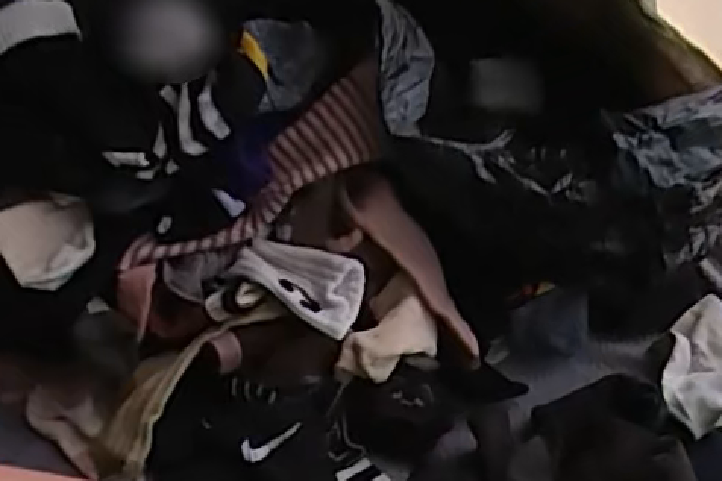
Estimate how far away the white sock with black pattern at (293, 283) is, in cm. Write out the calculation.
Edge pixels: (241, 250), (356, 321)
Physical span ≈ 10.0 cm
Span in the image = √((356 − 241)² + (321 − 250)²) = 135 px
Focal length ≈ 850 px
Depth = focal length × physical span / span in the image = 850 × 10.0 / 135 = 63.0 cm
